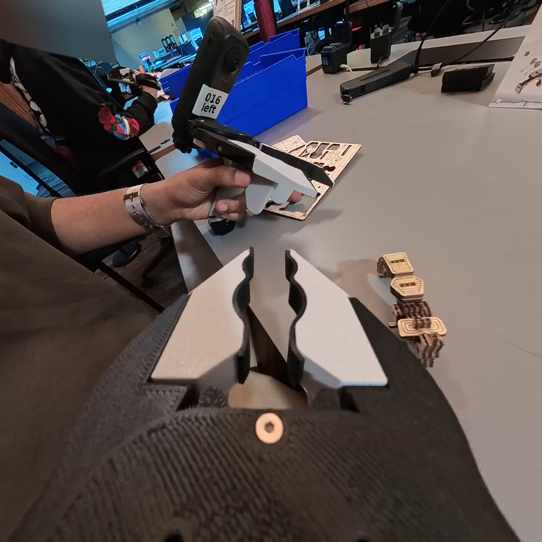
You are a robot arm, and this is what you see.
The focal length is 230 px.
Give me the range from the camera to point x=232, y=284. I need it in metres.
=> 0.101 m.
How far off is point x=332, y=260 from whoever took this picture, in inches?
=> 9.0 in.
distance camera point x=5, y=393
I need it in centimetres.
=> 14.0 cm.
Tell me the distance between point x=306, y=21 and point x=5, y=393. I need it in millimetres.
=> 3166 mm.
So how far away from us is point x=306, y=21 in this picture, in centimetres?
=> 212.9 cm.
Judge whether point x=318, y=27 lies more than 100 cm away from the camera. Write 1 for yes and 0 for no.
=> 1
